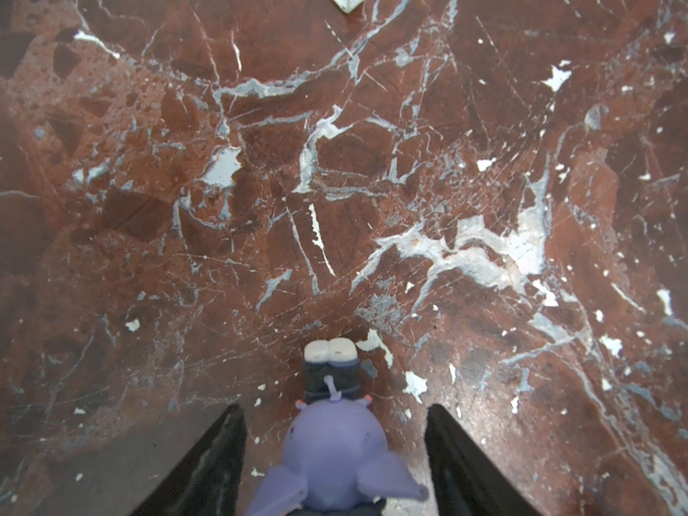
### camera to the surface at (x=617, y=87) distance pls
Give it in centimetres. Roughly is fine. Number only.
13

### Quick one: depth of the surface at (x=354, y=425), in centimetres? Roughly is fine. Number only.
9

### What's the z-distance of the surface at (x=233, y=230) from the camera, in centimetres? Roughly is fine. Number only.
13

### What's the 3D distance the surface at (x=617, y=87) to the surface at (x=168, y=304), in centimetres? Roughly is fine. Number only.
22

### camera to the surface at (x=170, y=376) distance pls
Give it in centimetres. Roughly is fine. Number only.
13

